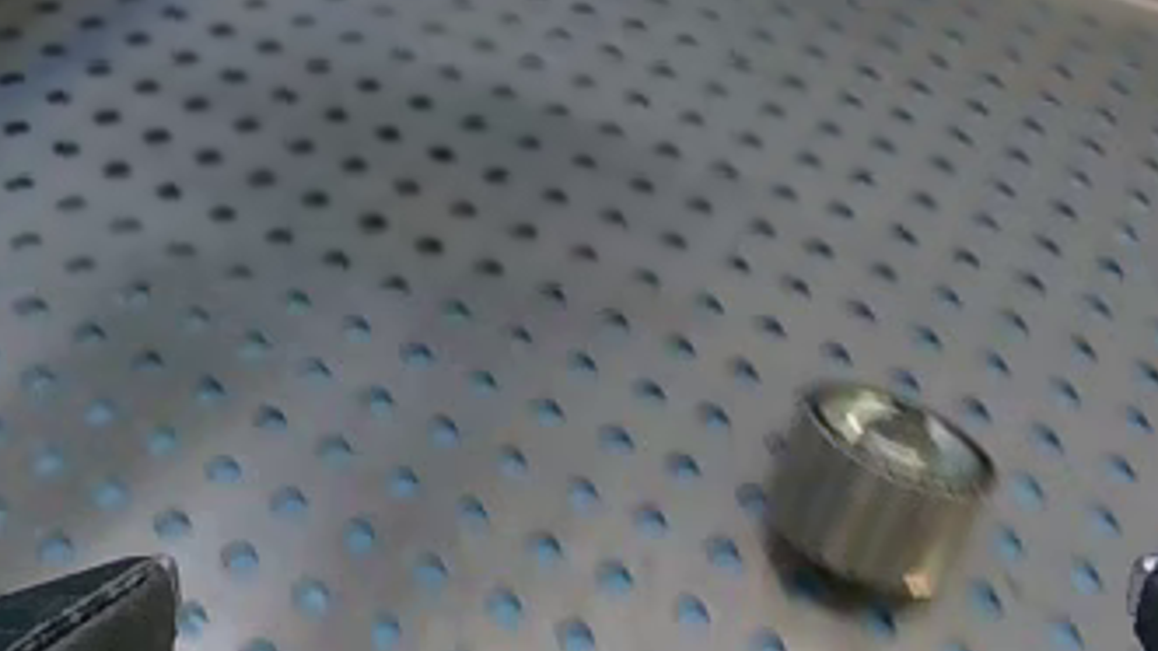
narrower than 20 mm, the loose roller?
nope
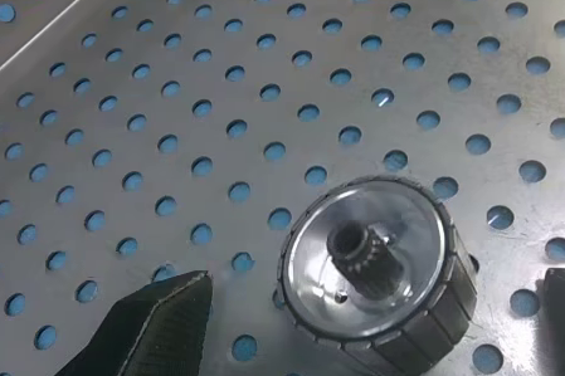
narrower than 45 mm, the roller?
yep
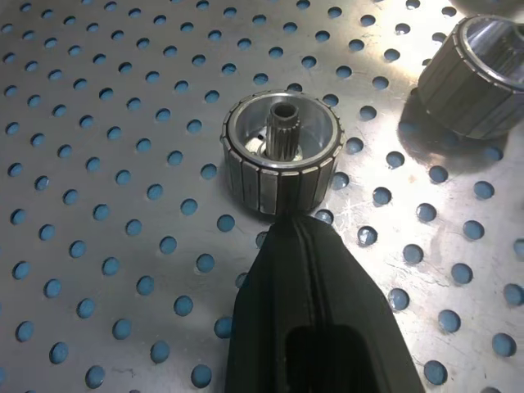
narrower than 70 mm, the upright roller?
yep
